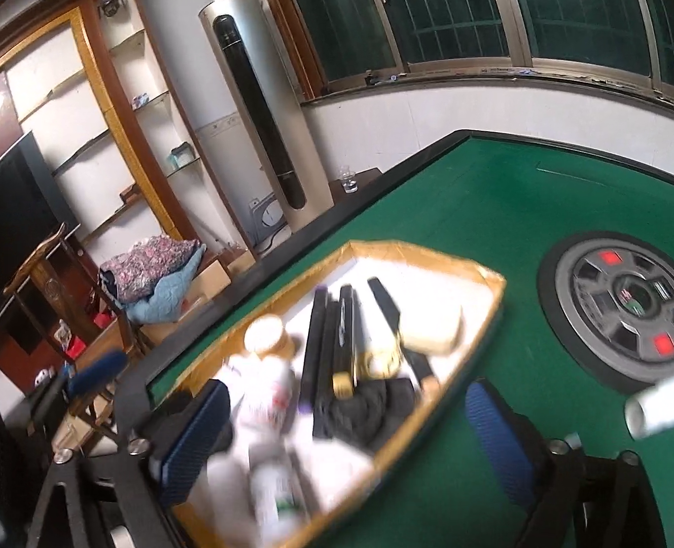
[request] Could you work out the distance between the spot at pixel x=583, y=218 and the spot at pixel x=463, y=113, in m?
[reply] 1.159 metres
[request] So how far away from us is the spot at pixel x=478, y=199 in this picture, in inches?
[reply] 15.5 inches
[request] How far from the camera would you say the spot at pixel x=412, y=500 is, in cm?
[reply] 14.4 centimetres
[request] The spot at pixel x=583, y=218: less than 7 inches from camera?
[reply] Nope
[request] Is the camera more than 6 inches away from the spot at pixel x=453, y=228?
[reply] Yep
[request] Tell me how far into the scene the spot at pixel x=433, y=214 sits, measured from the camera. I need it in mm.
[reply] 391 millimetres
